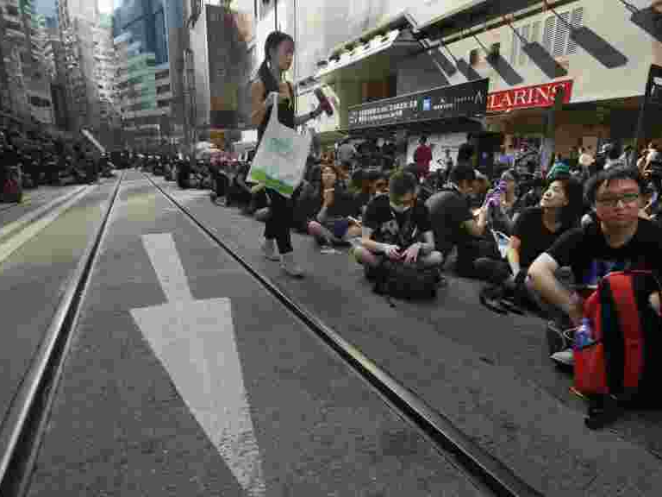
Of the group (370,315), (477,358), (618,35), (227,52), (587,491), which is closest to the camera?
(587,491)

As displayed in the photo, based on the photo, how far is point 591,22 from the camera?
39.3 ft

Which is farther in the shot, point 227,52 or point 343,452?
point 227,52

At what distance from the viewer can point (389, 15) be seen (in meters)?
23.1

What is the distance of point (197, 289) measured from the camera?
4090mm

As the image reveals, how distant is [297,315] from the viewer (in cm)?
336

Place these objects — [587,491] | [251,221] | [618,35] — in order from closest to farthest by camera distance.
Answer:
[587,491]
[251,221]
[618,35]

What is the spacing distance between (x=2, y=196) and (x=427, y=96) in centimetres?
1473

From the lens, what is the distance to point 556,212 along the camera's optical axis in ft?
11.2

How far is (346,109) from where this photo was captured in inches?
1197

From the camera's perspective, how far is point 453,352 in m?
2.71

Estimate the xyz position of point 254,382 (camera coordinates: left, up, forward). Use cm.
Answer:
(44, -80, 238)

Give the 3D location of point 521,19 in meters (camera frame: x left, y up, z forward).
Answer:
(-7.34, 8.77, 14.51)

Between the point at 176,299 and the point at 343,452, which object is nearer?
the point at 343,452

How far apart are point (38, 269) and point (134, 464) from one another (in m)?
4.26

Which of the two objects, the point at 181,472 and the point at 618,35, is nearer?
the point at 181,472

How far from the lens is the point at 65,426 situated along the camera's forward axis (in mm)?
2032

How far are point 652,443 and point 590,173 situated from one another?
28.2 ft

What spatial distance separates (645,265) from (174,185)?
18876 millimetres

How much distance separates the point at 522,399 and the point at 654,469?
0.64m

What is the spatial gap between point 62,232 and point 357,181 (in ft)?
17.7

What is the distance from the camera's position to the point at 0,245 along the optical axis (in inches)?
258

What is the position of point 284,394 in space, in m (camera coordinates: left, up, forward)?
(0.25, -0.82, 2.25)
